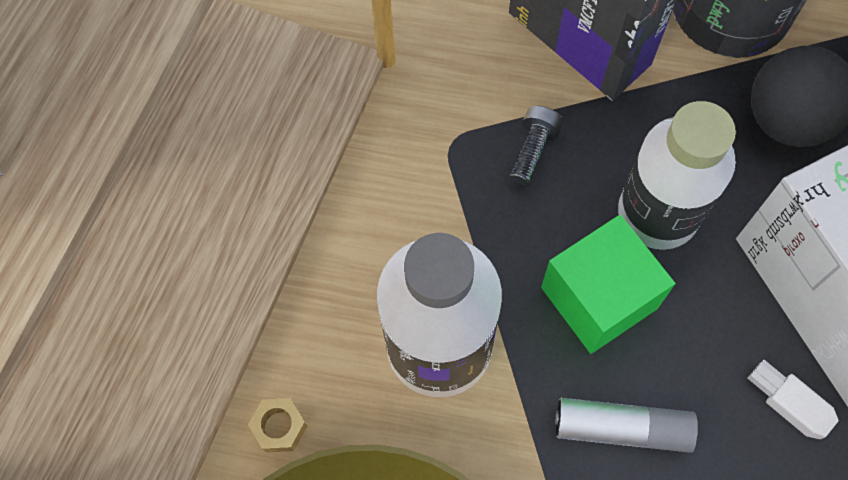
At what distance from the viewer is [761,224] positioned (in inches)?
21.21

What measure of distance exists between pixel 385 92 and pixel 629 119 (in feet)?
0.48

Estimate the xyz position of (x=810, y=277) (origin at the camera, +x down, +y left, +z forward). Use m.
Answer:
(0.019, -0.196, 0.515)

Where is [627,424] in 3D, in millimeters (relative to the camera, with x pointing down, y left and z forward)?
(94, -104, 520)

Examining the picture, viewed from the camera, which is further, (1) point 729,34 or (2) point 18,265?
(1) point 729,34

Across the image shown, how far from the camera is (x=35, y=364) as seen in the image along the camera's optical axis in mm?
549

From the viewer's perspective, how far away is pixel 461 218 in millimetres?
583

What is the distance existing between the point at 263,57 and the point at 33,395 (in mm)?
234

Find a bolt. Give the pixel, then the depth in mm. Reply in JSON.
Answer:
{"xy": [535, 140], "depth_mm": 582}

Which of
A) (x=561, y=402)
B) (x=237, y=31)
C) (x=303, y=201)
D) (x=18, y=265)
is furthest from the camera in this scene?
(x=237, y=31)

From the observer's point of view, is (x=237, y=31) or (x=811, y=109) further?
(x=237, y=31)

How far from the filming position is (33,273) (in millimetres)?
308

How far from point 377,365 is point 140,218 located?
6.28 inches

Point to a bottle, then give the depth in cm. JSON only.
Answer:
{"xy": [679, 175], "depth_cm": 49.9}

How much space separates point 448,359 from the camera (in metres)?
0.47

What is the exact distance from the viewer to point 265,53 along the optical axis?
61.4cm

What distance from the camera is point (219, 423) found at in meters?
0.54

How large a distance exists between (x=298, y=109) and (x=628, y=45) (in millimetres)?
193

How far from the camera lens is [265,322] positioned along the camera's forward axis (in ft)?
1.84
